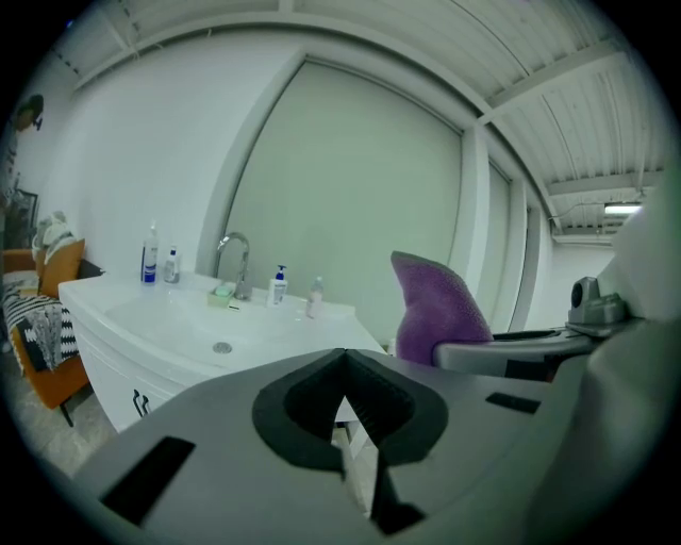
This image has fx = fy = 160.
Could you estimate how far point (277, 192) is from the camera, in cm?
77.0
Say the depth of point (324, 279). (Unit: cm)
88.7
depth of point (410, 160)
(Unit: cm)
93.5
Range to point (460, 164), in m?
1.058
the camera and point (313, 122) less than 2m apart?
yes
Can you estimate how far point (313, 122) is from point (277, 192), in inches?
19.8
